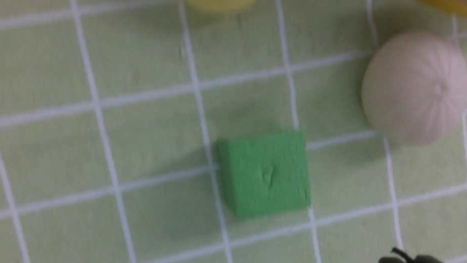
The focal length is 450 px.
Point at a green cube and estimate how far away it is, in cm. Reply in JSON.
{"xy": [263, 161], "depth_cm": 20.1}
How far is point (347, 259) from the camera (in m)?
0.248
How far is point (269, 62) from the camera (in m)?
0.230
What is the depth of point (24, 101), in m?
0.211
